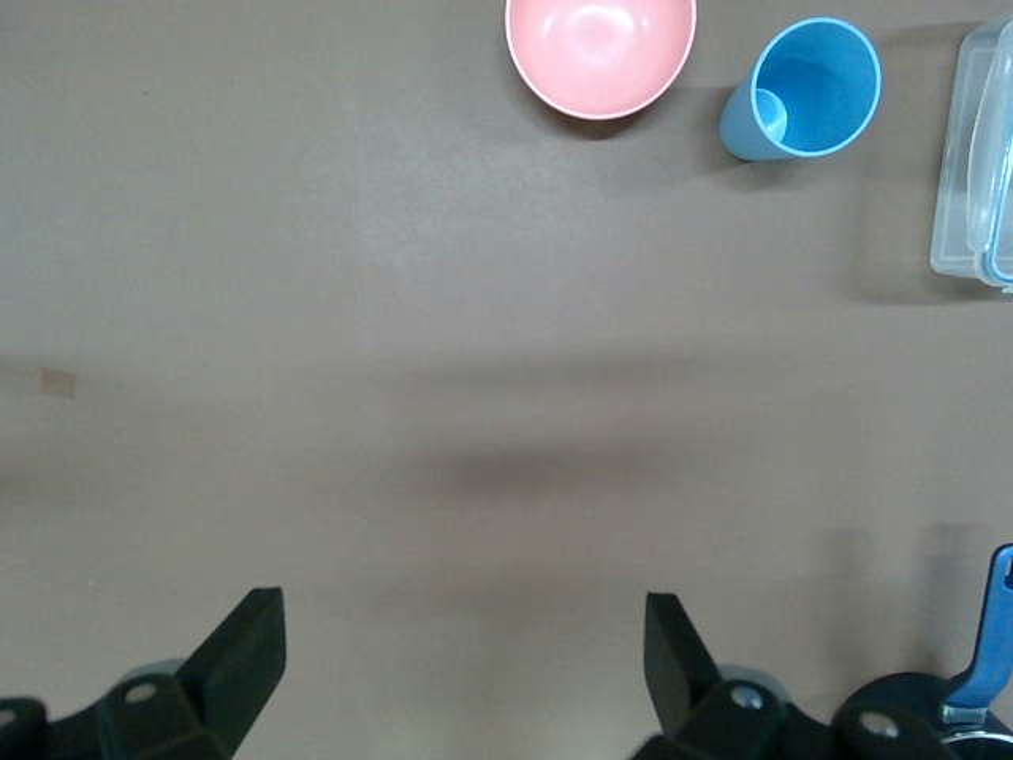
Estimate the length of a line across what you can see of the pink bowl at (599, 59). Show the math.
Actual size: about 12.3 cm
Edge pixels: (515, 60), (684, 60)
Apparent size = 684 - 515 = 169 px
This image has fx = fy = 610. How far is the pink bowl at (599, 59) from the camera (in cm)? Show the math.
Distance from the camera = focal length * actual size / apparent size = 610 * 12.3 / 169 = 44.4 cm
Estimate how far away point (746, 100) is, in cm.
41.1
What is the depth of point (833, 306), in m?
0.53
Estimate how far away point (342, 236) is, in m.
0.52
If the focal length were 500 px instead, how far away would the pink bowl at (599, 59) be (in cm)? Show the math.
Distance from the camera = focal length * actual size / apparent size = 500 * 12.3 / 169 = 36.4 cm
